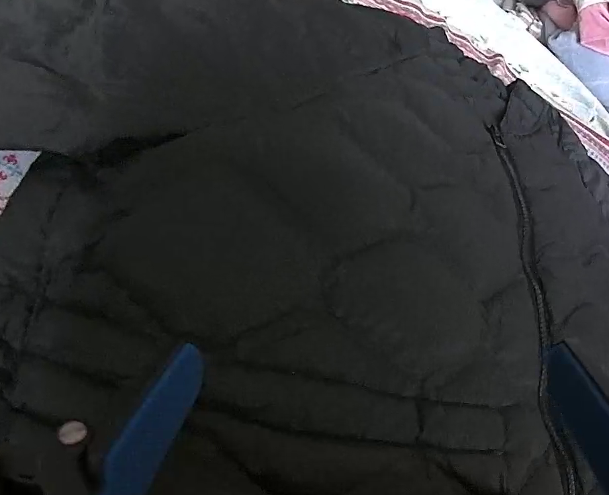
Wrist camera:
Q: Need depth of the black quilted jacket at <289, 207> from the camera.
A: approx. 7.0 in
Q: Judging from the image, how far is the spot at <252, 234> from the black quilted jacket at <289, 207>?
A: approx. 0.8 in
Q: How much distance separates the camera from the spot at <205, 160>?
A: approx. 6.7 in
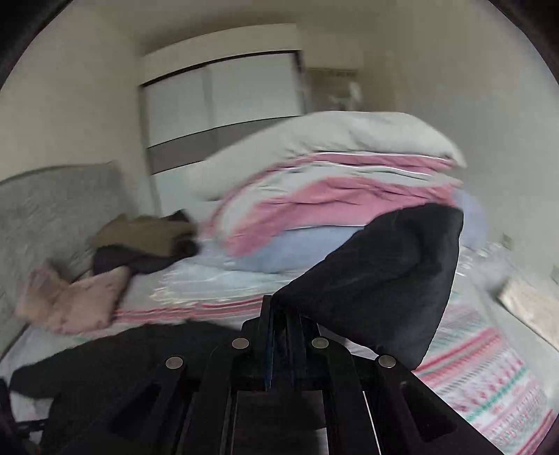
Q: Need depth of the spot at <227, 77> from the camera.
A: approx. 68.8 in
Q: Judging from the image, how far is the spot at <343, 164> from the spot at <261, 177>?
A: approx. 9.1 in
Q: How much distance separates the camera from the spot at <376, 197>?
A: approx. 21.7 in
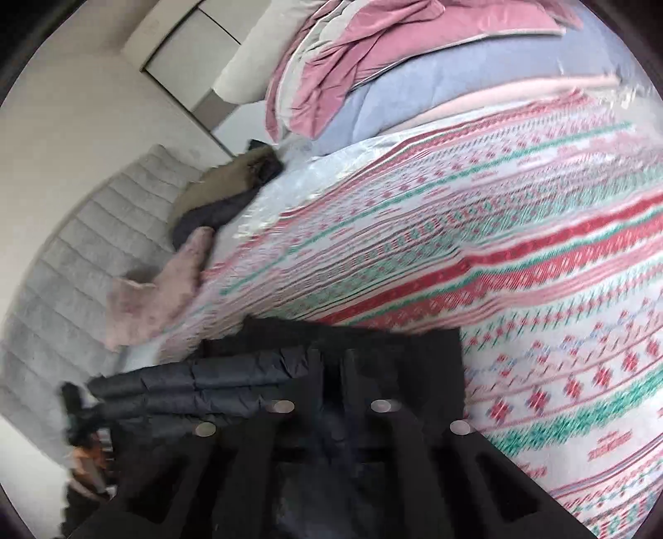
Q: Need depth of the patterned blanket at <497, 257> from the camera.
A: approx. 7.8 in
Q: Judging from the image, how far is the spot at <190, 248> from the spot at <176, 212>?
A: approx. 14.0 in
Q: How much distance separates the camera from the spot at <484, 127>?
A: approx. 12.2 in
